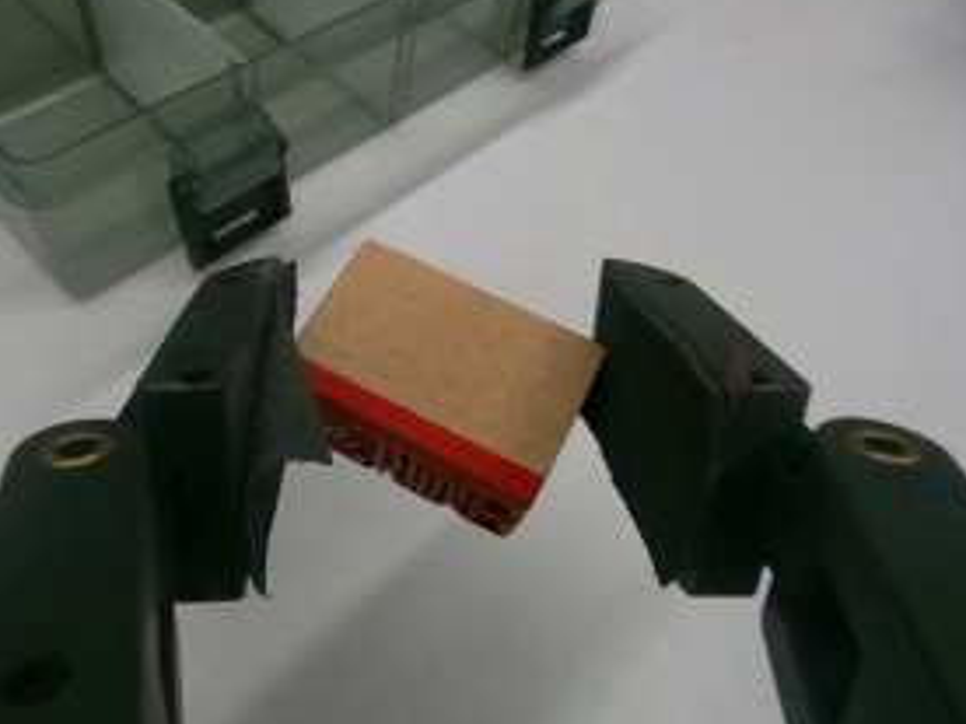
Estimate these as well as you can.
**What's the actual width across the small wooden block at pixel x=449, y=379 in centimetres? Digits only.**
3.7

